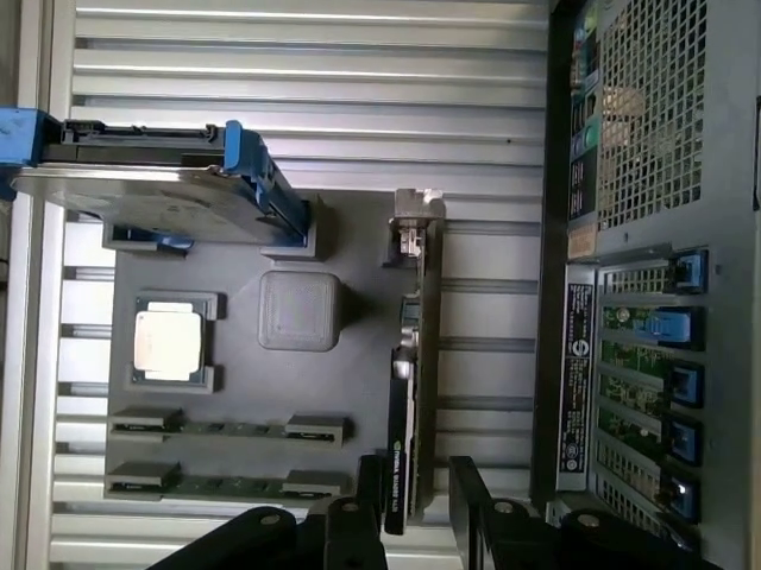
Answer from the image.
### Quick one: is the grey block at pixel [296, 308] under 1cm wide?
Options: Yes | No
No

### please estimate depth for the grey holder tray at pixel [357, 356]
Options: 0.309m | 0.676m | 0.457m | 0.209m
0.309m

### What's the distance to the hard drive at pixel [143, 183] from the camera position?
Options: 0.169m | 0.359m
0.169m

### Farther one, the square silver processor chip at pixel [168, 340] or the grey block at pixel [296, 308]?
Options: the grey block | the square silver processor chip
the square silver processor chip

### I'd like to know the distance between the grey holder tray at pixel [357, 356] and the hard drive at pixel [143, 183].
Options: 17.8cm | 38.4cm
17.8cm

